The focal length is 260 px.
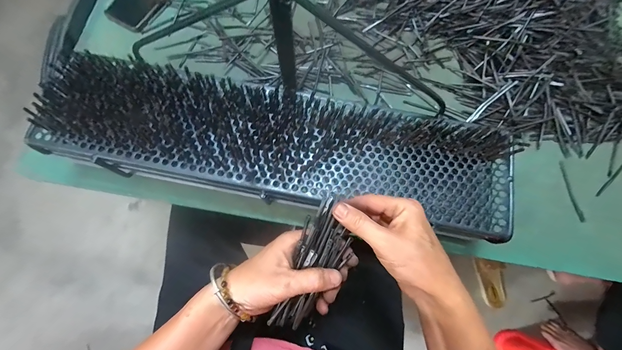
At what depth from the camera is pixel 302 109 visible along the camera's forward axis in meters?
0.346

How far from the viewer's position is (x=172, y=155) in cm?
33.2

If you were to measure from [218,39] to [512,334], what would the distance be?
124.1 cm

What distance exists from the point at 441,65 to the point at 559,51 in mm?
185

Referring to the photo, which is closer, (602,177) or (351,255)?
(351,255)

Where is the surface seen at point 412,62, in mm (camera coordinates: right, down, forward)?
(182, -201, 472)

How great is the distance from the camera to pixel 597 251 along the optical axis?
1.305ft

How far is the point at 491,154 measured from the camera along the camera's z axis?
13.26 inches

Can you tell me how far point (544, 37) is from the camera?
436mm

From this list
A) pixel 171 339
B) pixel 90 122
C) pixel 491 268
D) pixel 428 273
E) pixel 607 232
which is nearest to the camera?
pixel 428 273

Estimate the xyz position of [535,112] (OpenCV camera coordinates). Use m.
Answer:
(0.379, -0.105, 0.447)

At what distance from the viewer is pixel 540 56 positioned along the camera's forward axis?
1.461ft

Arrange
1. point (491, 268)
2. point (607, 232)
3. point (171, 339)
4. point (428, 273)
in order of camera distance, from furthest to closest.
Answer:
point (491, 268) > point (607, 232) > point (171, 339) > point (428, 273)

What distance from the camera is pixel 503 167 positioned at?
33.6 cm

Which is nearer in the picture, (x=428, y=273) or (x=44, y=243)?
(x=428, y=273)

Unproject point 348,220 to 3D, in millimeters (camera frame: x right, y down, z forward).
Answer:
(35, 42, 248)

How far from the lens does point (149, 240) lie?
3.278 feet

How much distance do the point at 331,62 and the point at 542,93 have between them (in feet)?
1.170

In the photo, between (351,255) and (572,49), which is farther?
(572,49)

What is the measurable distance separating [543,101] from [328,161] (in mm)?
397

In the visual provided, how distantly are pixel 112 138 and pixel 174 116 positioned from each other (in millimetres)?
84

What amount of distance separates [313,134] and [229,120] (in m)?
0.110

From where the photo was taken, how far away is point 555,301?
3.123ft
